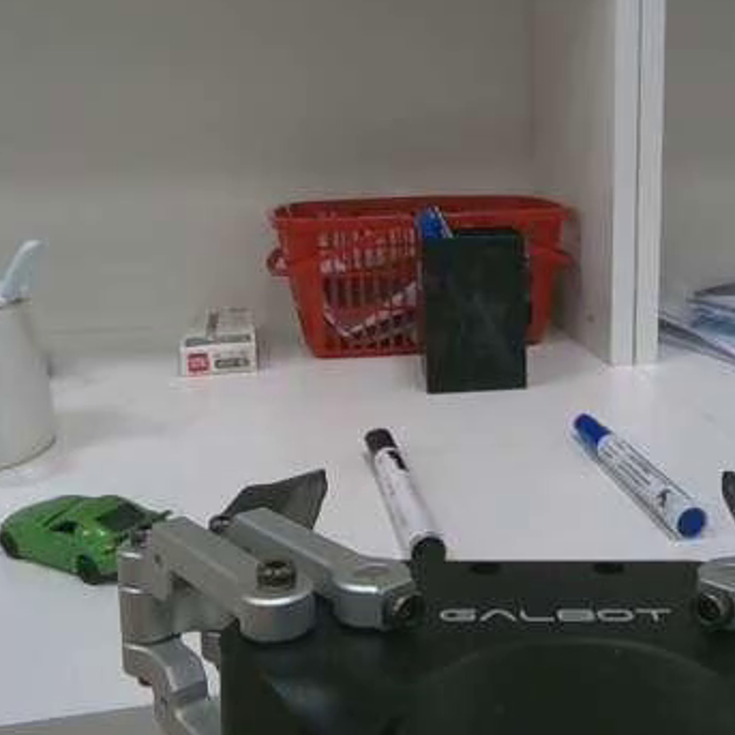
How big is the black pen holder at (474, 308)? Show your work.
True size ≈ 11.0 cm
Edges: (474, 232), (474, 391)
Apparent size = 391 - 232 = 159 px
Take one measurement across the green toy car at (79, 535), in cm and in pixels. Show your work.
True size ≈ 3.0 cm
Edges: (68, 570), (91, 499)
Apparent size = √((91 - 68)² + (570 - 499)²) = 75 px
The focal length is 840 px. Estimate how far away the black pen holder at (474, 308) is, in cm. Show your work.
Depth = focal length · true size / apparent size = 840 · 11.0 / 159 = 58.1 cm
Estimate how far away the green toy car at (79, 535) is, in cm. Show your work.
Depth = focal length · true size / apparent size = 840 · 3.0 / 75 = 33.6 cm
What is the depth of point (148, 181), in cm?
76.0
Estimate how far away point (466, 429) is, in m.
0.506
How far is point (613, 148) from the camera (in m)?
0.604
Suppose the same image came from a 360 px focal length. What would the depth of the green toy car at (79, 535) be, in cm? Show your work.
Depth = focal length · true size / apparent size = 360 · 3.0 / 75 = 14.4 cm
